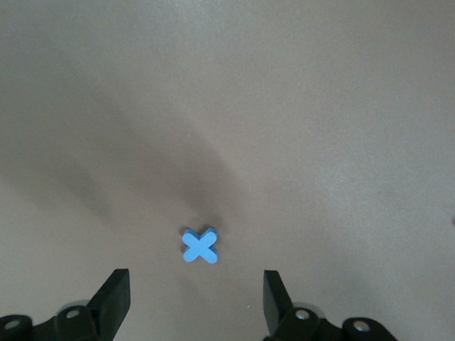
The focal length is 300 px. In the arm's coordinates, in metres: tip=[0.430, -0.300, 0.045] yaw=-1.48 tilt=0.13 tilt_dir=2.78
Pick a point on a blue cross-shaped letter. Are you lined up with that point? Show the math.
Blue cross-shaped letter: at (199, 244)
Going straight down, the gripper lands at: (203, 255)
Offset right in the image ≈ -0.002 m
Offset up in the image ≈ 0.008 m
Image right, in the arm's axes = (cos(yaw), sin(yaw)) = (cos(-1.48), sin(-1.48)) = (0.091, -0.996)
Image up, in the arm's axes = (-sin(yaw), cos(yaw)) = (0.996, 0.091)
Move = offset right × image right + offset up × image up = -0.002 × (0.091, -0.996) + 0.008 × (0.996, 0.091) = (0.008, 0.003) m
New position = tip + move = (0.430, -0.300) + (0.008, 0.003) = (0.438, -0.297) m
Length of the move = √(0.008² + 0.003²) = 0.009 m
Lined up (within 0.02 m)? 0.009 < 0.02, so yes
